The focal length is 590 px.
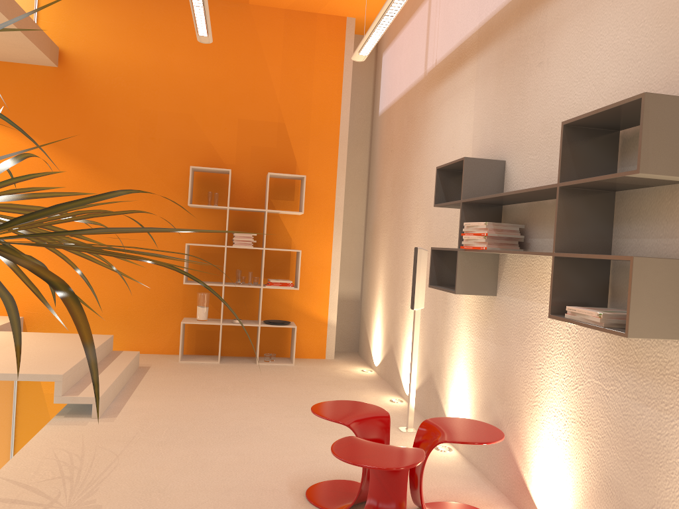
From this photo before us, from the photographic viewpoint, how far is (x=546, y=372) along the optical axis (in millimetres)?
2833

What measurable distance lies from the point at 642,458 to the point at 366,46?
11.0ft

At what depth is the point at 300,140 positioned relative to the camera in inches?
257

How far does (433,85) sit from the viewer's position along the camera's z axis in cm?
481

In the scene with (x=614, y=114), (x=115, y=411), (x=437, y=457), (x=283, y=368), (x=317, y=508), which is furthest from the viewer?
(x=283, y=368)

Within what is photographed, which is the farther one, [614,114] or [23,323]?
[23,323]

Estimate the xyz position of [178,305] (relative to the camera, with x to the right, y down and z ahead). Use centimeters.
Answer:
(-174, 55, 635)

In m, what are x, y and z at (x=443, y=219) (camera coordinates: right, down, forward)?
(0.78, -0.26, 4.37)

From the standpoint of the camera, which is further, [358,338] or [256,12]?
[358,338]

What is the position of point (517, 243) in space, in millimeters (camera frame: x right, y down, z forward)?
(929, -57, 3067)

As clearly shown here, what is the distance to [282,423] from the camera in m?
4.19

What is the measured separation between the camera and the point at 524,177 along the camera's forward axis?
3.18 meters

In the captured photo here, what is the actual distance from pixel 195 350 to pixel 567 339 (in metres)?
4.59

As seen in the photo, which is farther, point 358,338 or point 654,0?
point 358,338

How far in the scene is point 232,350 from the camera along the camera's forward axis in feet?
21.2

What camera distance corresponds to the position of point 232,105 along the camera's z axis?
21.0 ft

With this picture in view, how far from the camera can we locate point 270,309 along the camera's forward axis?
6.52m

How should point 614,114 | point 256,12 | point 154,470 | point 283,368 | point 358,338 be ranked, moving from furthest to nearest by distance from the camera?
1. point 358,338
2. point 256,12
3. point 283,368
4. point 154,470
5. point 614,114

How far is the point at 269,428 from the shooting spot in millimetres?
4064

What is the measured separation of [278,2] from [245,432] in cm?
455

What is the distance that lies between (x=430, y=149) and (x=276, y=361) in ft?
9.37

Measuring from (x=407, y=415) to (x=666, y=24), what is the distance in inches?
117

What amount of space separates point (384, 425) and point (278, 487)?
678 mm
